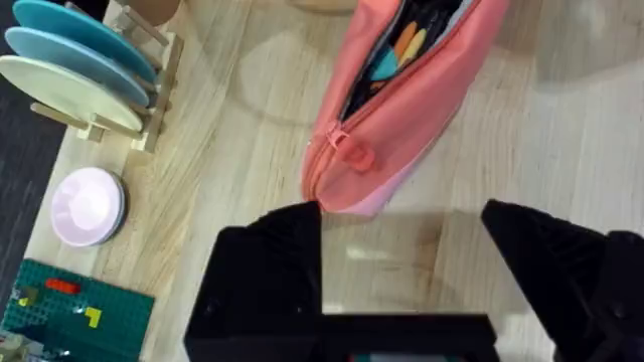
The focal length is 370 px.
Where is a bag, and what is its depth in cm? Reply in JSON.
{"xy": [423, 120], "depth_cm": 26.0}
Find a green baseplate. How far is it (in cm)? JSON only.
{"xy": [61, 312], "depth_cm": 36.1}
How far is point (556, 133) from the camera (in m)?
0.30
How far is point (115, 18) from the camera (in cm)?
41.7
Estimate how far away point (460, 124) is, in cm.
31.7
